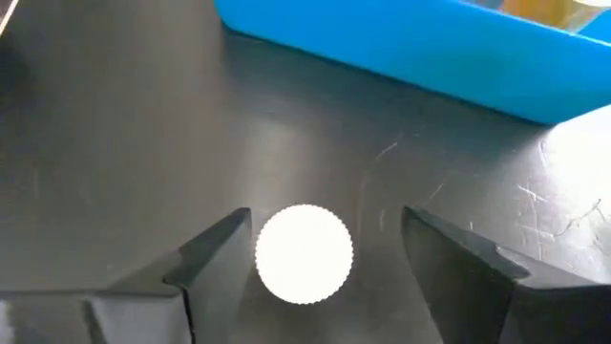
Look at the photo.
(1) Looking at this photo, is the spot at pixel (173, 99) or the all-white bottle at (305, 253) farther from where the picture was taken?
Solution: spot at pixel (173, 99)
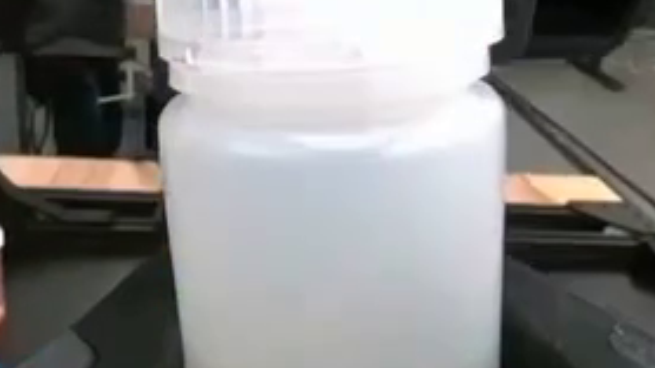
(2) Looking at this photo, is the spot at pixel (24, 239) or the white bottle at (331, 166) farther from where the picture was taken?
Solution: spot at pixel (24, 239)
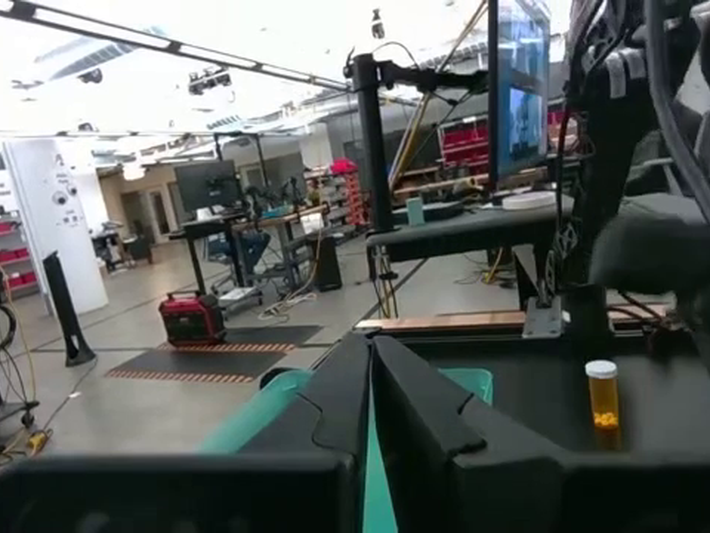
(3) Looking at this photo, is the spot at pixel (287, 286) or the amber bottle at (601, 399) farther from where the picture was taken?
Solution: spot at pixel (287, 286)
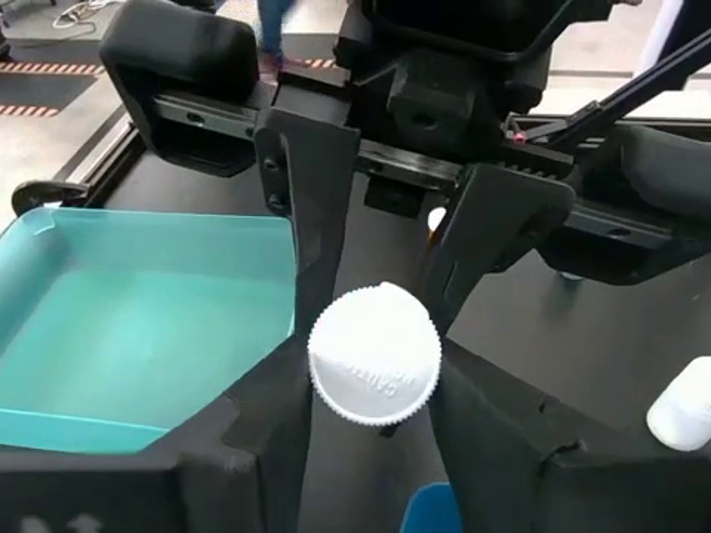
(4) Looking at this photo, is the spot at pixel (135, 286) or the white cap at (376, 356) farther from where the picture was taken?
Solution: spot at pixel (135, 286)
